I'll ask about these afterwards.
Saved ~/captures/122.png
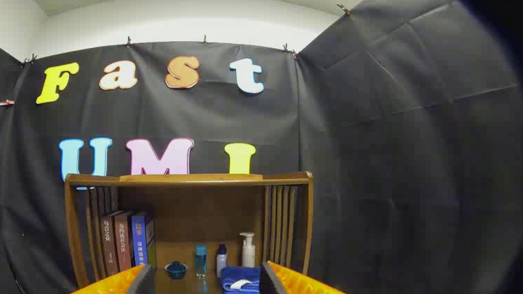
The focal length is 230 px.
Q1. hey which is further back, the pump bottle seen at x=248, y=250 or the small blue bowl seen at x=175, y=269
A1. Probably the pump bottle.

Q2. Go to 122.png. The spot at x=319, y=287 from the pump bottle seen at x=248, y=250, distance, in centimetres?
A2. I get 60.1 centimeters.

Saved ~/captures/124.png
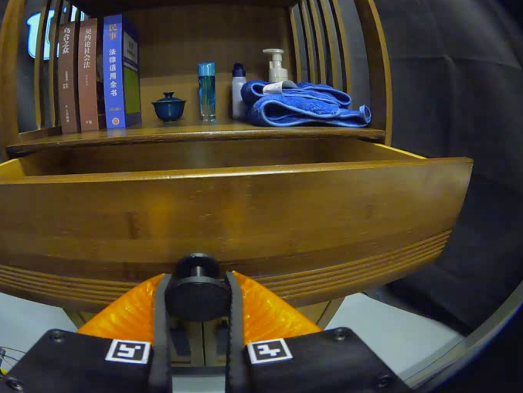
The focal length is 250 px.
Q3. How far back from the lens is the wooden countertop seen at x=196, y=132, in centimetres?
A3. 25.7 centimeters from the camera.

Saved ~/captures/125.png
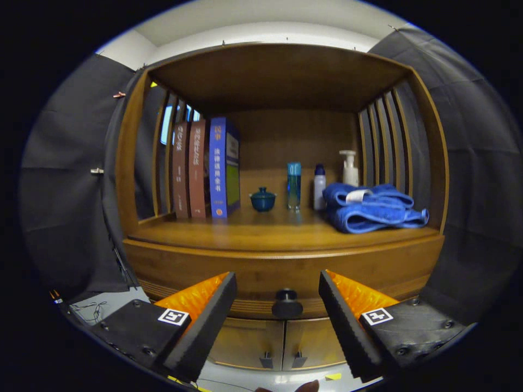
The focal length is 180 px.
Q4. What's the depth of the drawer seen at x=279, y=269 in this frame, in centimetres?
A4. Roughly 18.8 centimeters.

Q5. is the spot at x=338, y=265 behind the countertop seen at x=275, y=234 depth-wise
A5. no

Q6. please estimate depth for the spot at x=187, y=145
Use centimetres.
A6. Estimated at 37.9 centimeters.

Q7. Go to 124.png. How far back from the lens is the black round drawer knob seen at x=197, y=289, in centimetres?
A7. 11.0 centimeters.

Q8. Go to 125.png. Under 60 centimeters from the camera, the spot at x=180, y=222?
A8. yes

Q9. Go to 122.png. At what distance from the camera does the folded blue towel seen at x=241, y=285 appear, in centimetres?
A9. 43.5 centimeters, roughly.

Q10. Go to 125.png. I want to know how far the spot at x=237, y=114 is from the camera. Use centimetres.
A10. I'd estimate 53.2 centimeters.

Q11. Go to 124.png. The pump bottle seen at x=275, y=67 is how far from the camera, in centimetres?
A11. 47.7 centimeters from the camera.

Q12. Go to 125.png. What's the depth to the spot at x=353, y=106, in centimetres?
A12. The camera is 43.3 centimeters from the spot at x=353, y=106.

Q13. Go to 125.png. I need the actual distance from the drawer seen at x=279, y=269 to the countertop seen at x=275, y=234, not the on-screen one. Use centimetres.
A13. Close to 7.6 centimeters.

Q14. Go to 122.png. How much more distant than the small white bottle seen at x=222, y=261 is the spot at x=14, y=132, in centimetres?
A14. I'd say 9.2 centimeters.

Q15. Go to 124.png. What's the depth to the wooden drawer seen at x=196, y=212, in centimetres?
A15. 13.1 centimeters.

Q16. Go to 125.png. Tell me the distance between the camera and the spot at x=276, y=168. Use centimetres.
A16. About 51.9 centimeters from the camera.

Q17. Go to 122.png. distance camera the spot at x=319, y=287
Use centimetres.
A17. The depth is 10.0 centimeters.

